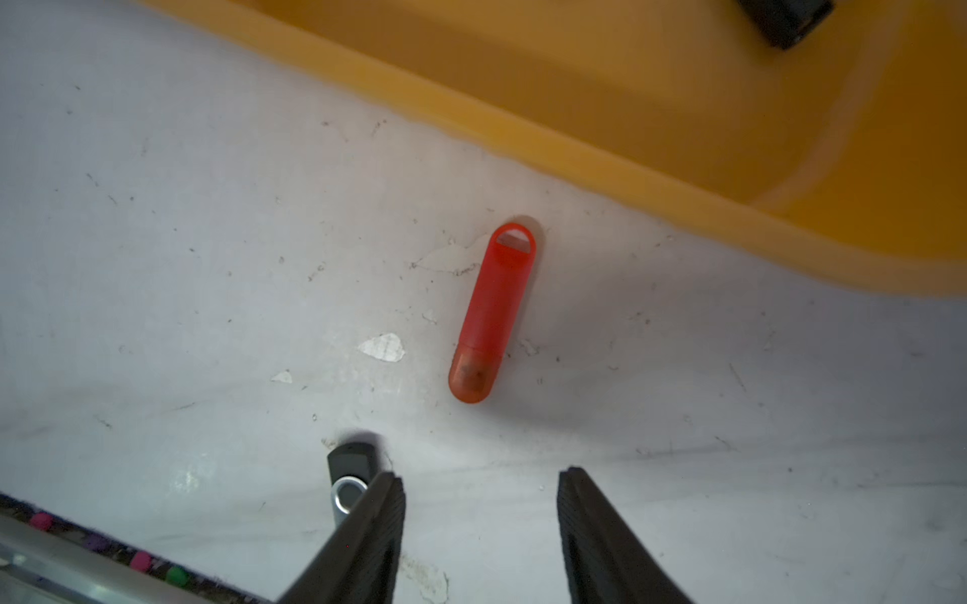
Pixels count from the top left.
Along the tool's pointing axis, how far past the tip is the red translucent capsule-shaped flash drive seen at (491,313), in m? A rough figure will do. Still 0.04 m.
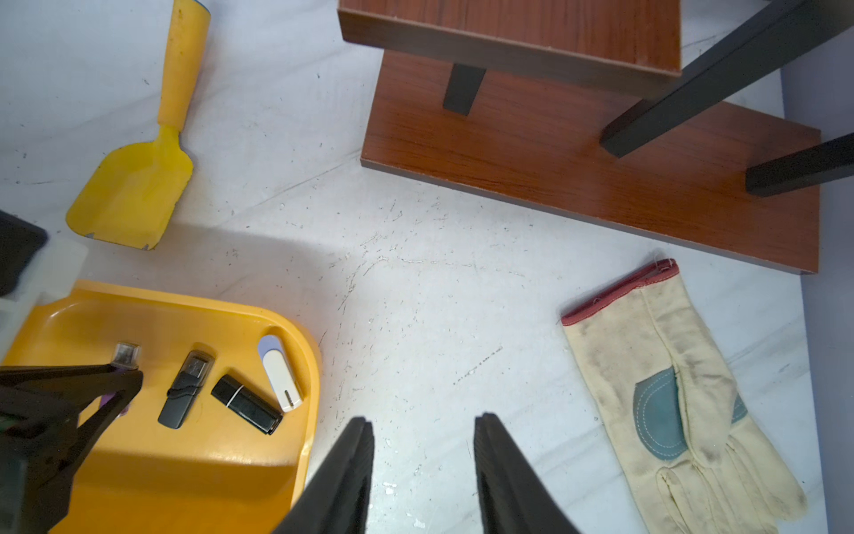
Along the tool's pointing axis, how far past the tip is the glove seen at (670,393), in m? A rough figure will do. Still 0.14 m.
